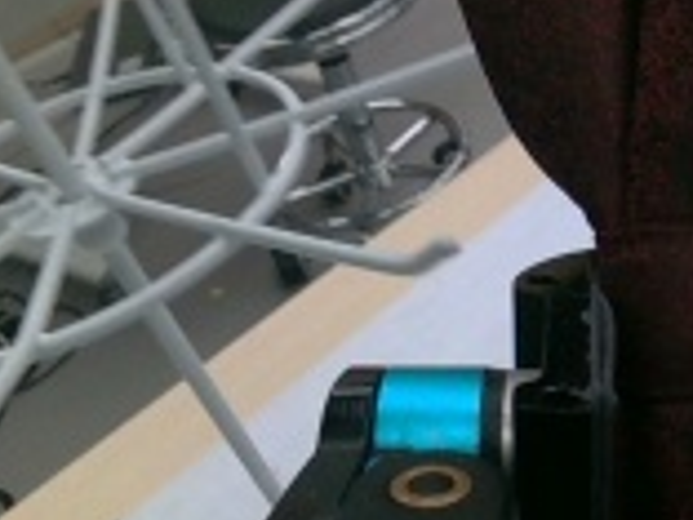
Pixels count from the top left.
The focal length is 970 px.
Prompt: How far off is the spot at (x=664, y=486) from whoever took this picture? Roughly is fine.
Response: Roughly 9 centimeters

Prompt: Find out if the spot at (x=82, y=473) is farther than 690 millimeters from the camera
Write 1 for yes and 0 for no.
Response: 0

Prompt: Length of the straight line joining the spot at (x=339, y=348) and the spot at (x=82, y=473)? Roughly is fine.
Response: Roughly 13 centimeters

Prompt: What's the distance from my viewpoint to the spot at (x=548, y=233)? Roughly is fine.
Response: Roughly 48 centimeters

